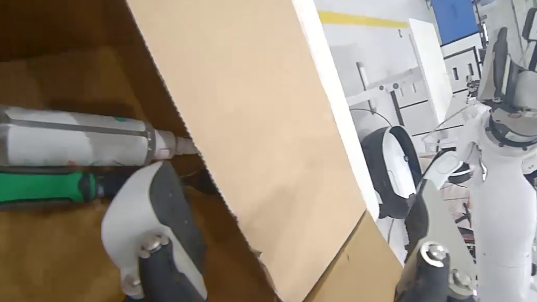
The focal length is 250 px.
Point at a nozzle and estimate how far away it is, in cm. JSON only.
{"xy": [71, 141], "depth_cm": 16.1}
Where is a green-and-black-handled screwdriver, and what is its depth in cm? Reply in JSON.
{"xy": [28, 188], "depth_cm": 15.2}
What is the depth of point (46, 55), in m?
0.18
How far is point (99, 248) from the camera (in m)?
0.20
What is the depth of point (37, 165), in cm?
15.5
